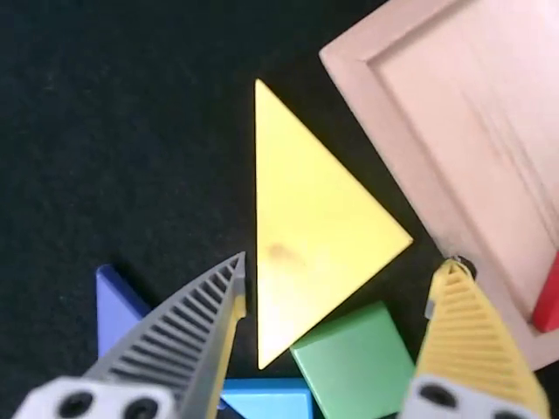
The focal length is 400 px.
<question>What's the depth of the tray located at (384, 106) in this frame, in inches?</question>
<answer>4.4</answer>
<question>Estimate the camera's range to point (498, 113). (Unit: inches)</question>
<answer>4.4</answer>
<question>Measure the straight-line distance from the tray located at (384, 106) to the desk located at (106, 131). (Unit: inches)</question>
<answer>3.6</answer>
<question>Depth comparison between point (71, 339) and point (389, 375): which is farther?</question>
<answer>point (71, 339)</answer>
